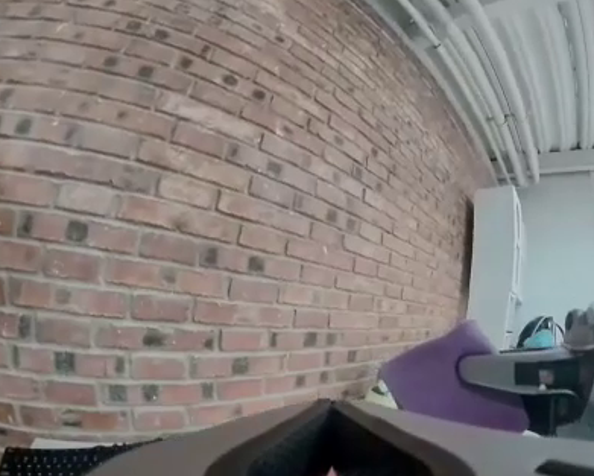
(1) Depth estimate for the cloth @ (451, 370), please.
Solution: 16 centimetres.
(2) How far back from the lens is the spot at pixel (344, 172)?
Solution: 71 centimetres.
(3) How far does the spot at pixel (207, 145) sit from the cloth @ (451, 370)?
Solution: 57 centimetres.
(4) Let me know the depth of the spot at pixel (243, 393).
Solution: 46 centimetres.
